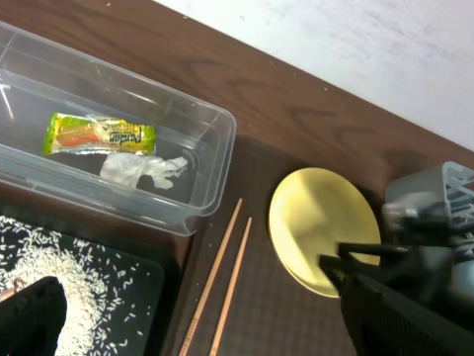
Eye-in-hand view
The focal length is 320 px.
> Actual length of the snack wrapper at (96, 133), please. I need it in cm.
About 13.2cm.
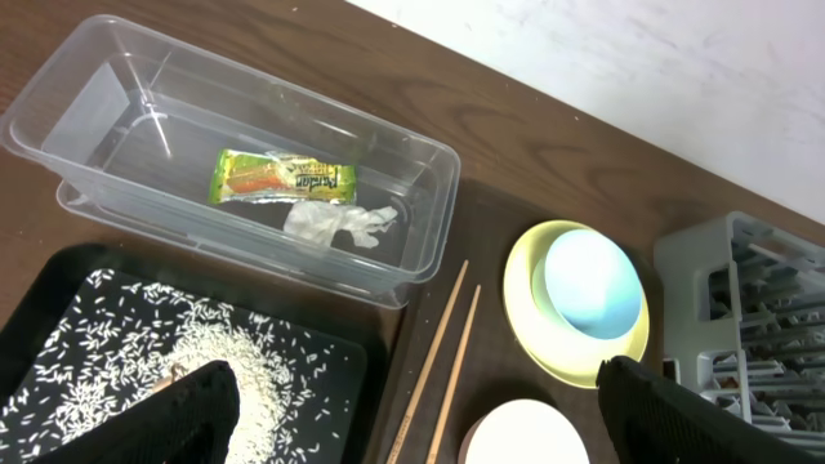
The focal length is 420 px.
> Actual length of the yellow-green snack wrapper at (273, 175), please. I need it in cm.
About 13.2cm.
